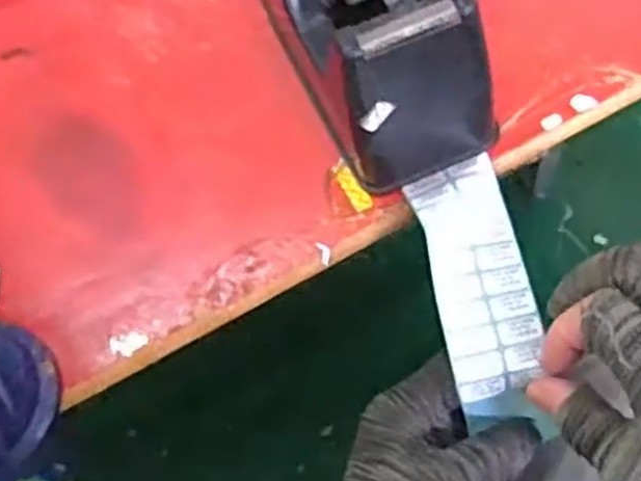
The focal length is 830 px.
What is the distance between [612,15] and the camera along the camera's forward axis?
0.410 metres

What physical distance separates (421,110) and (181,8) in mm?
155

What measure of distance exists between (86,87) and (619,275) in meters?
0.272

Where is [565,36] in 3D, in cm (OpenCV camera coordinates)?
(12.4, -10.3, 41.1)

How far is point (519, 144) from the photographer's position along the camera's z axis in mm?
390

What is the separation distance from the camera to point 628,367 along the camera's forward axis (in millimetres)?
296

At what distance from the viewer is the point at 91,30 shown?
451 mm

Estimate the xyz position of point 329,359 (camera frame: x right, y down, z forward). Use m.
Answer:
(0.008, 0.075, 0.525)

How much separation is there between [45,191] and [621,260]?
26.9cm

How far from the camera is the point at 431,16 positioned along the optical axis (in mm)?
315

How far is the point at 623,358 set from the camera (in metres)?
0.297

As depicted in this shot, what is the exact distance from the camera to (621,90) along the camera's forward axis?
1.276 feet

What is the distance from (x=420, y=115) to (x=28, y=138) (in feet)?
0.638

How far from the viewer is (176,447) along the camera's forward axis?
0.499m

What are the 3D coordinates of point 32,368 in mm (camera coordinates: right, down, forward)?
(-119, 56, 382)

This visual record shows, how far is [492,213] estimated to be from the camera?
0.374 metres
